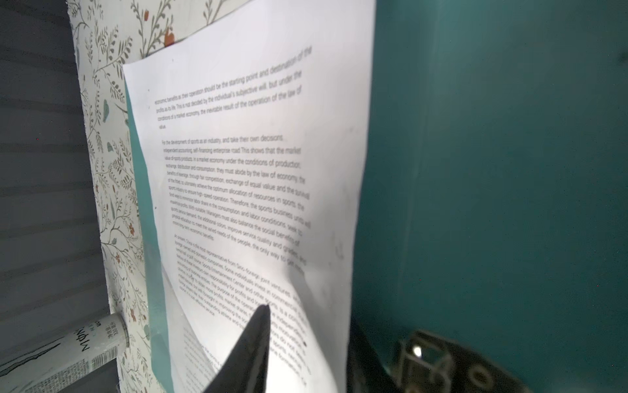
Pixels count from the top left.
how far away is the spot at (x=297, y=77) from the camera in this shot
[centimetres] 9.1 cm or so.
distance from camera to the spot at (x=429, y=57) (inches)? The camera is 2.6 in from the spot at (x=429, y=57).
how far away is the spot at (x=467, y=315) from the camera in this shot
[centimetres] The depth is 6.8 cm.
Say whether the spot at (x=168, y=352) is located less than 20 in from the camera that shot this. Yes
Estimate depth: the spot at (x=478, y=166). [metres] Maybe 0.062 m.
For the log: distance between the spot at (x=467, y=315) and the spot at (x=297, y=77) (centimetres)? I'd say 9.8 cm.
